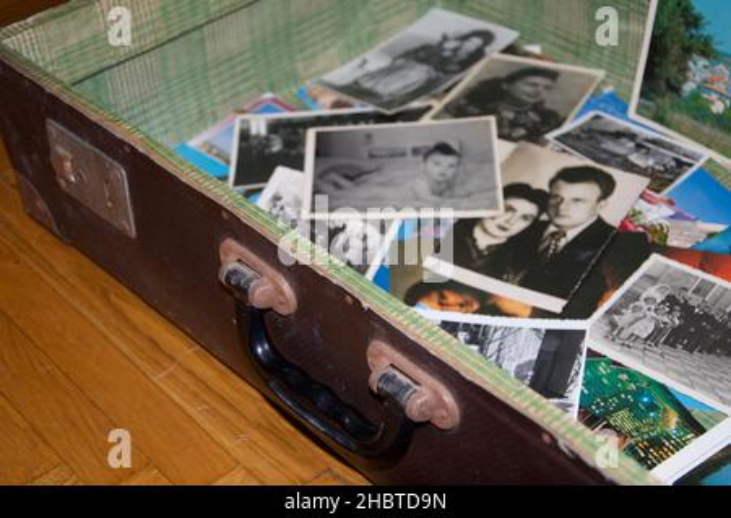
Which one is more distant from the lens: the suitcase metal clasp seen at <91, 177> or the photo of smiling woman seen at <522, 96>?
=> the photo of smiling woman
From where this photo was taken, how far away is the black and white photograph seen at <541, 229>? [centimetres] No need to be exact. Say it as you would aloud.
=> eighty-one centimetres
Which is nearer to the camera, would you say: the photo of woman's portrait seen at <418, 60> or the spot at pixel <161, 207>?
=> the spot at pixel <161, 207>
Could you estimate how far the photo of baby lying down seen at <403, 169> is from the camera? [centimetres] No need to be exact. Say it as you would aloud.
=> eighty-five centimetres
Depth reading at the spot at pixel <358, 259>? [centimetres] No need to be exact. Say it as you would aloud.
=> eighty centimetres
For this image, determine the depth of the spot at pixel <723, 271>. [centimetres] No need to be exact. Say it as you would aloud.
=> seventy-nine centimetres
